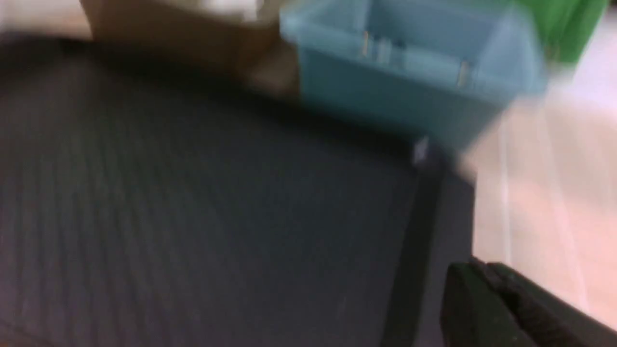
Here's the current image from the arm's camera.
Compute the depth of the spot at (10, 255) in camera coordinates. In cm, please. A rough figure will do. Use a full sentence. In camera coordinates, the spot at (10, 255) has a depth of 25 cm.
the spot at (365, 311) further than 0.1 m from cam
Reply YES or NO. YES
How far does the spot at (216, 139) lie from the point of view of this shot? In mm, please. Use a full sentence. From the lens, the spot at (216, 139) is about 387 mm away.
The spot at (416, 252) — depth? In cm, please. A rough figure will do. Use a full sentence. The camera sees the spot at (416, 252) at a depth of 30 cm.
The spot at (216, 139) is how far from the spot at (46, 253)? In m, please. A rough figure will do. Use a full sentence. The distance of the spot at (46, 253) from the spot at (216, 139) is about 0.17 m.
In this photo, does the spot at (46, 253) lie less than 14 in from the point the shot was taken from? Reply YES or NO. YES
